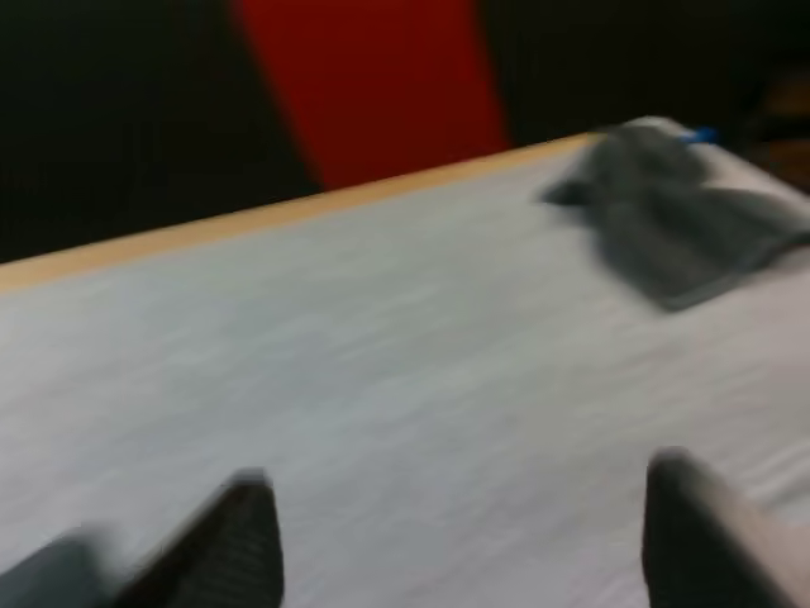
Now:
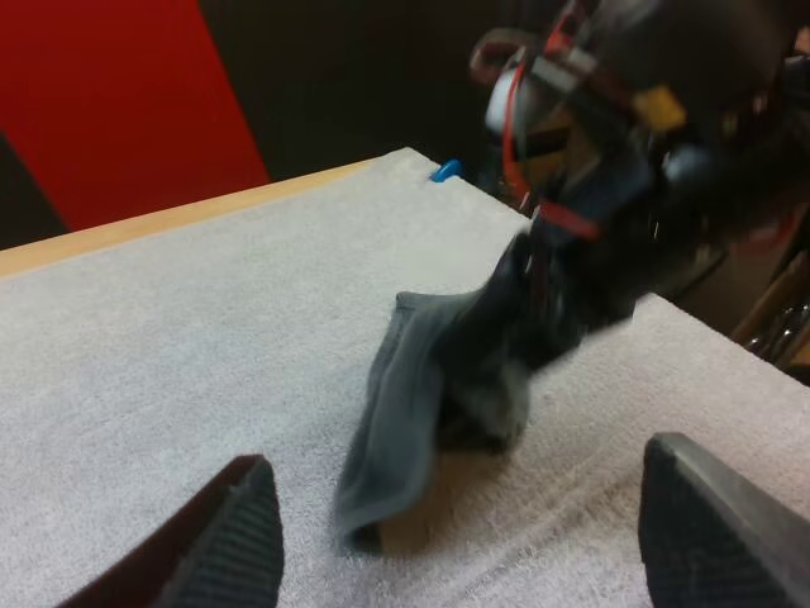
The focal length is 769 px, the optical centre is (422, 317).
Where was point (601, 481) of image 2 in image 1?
out of view
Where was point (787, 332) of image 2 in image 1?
out of view
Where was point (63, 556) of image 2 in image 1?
[304, 456]
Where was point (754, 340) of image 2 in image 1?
out of view
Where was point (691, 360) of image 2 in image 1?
out of view
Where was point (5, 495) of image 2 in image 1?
[259, 402]
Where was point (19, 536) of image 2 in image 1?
[269, 436]
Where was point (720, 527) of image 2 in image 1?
on the gripper
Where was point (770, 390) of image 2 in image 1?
out of view
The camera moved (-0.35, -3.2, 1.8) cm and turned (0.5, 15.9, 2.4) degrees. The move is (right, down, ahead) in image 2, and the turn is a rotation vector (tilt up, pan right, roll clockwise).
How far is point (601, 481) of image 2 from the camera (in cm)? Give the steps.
Match in image 1: out of view, so can't triangulate
Estimated depth ≈ 50.0 cm
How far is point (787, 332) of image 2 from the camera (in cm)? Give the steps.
Match in image 1: out of view, so can't triangulate
Estimated depth ≈ 105.2 cm
